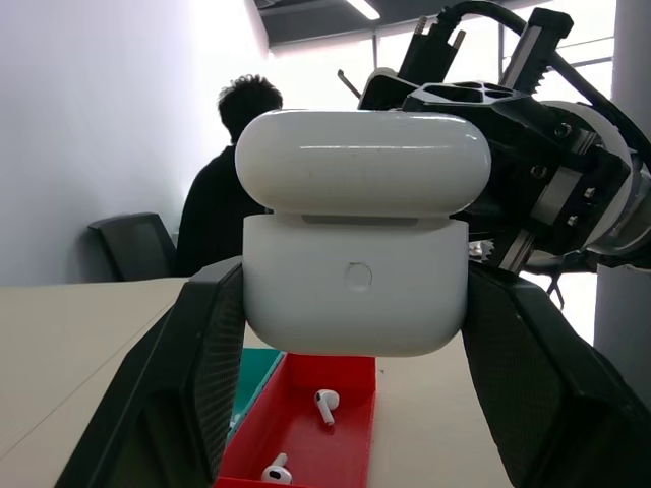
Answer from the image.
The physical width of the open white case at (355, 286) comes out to 4.9 cm.
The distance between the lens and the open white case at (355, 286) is 8.5 cm.
